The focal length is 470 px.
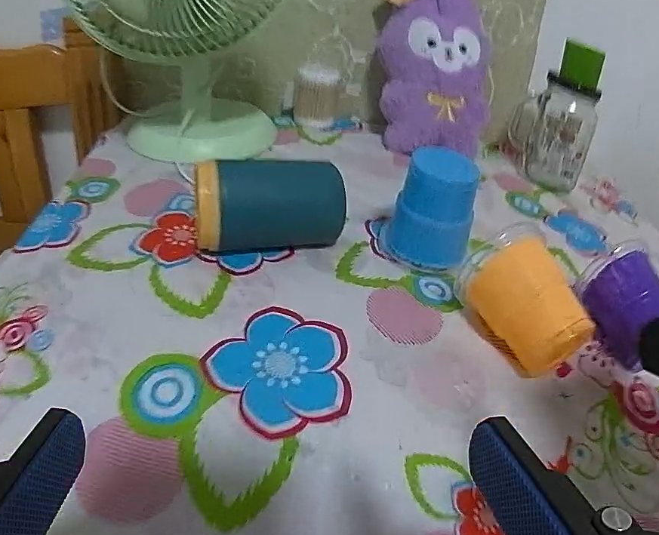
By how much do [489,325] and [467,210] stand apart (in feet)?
0.286

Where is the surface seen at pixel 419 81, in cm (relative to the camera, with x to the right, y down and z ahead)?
(10.9, -21.6, 50.5)

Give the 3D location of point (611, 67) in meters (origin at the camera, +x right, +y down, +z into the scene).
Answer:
(0.451, -0.311, 0.583)

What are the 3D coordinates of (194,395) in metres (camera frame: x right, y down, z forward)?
(-0.072, 0.069, 0.238)

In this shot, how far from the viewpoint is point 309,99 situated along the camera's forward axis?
1.829 feet

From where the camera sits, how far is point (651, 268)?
29.7 centimetres

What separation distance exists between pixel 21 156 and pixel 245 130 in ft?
1.202

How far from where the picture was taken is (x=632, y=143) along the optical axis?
2.169 ft

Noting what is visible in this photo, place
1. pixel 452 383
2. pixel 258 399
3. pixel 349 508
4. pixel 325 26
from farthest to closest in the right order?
pixel 325 26 → pixel 452 383 → pixel 258 399 → pixel 349 508

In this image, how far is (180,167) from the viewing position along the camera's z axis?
439mm

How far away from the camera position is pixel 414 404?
0.255 m

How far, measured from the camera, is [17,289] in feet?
0.907

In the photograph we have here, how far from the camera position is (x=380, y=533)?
19.0 centimetres

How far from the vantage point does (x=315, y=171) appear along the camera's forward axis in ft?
1.128

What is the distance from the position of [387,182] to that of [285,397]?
294 millimetres

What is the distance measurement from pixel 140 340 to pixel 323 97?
406 mm

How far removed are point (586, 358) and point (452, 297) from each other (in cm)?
11.5

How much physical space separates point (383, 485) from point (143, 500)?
11.6cm

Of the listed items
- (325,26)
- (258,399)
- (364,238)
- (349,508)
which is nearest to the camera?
(349,508)

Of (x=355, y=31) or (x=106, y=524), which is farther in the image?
(x=355, y=31)

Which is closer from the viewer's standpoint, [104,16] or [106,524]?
[106,524]

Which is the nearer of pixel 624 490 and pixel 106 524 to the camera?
pixel 106 524

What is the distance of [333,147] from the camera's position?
537mm
